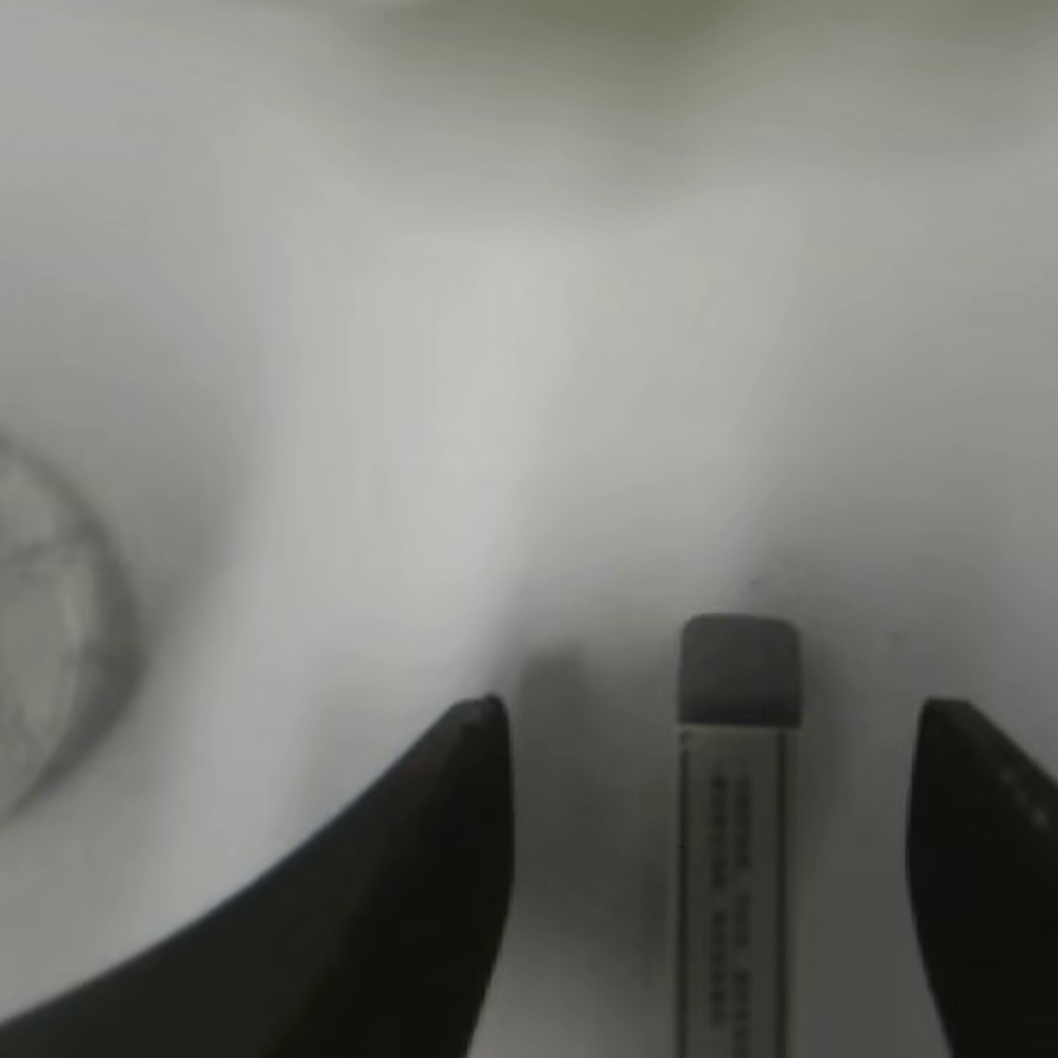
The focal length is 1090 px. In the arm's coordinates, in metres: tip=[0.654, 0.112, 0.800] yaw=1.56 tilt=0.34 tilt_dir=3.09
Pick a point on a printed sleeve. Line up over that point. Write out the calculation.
Printed sleeve: at (738, 851)
Spot straight below the gripper: (705, 780)
Gap right in the image ≈ 0.004 m
Gap up in the image ≈ -0.008 m
Image right, in the arm's axes = (cos(yaw), sin(yaw)) = (cos(1.56), sin(1.56)) = (0.011, 1.000)
Image up, in the arm's axes = (-sin(yaw), cos(yaw)) = (-1.000, 0.011)
Move = gap right * image right + gap up * image up = 0.004 * (0.011, 1.000) + (-0.008) * (-1.000, 0.011) = (0.008, 0.004) m
New position = tip + move = (0.654, 0.112) + (0.008, 0.004) = (0.662, 0.116) m
Distance to move = sqrt(0.008^2 + 0.004^2) = 0.009 m
Lined up to begin with (within 0.02 m)? 0.009 < 0.02, so yes
